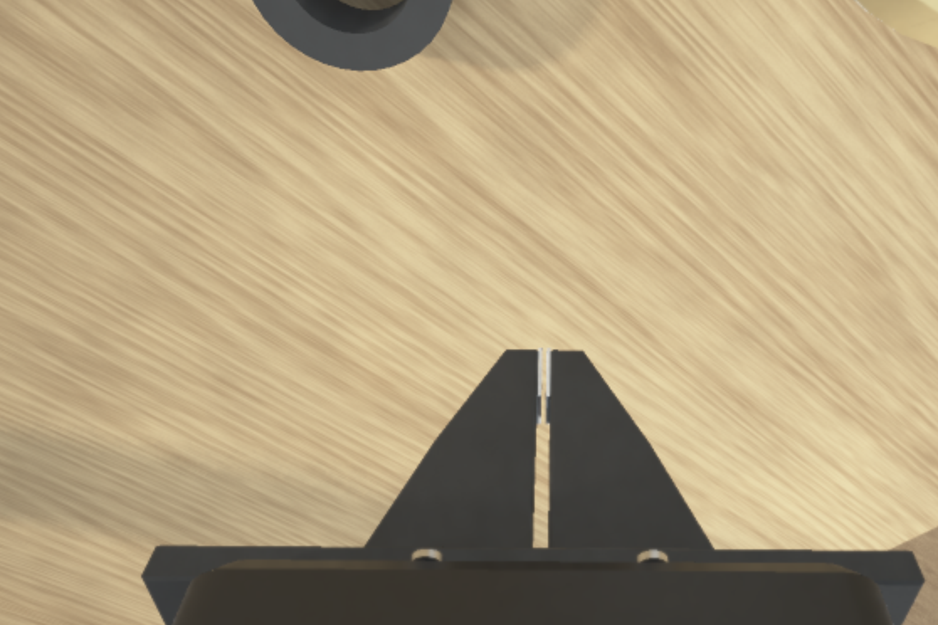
For alignment with the spot at pixel <269, 498>, the direction of travel is left.
The approach depth from the fingertips to the spot at pixel <382, 141> is about 8.8 cm.
Along the tool axis, the spot at pixel <338, 59> sits beyond the tool tip by 6.8 cm.
Compared with the fingertips, the spot at pixel <338, 59> sits off to the side by 5.5 cm to the left.
In this image, the spot at pixel <382, 141> sits on the gripper's left.
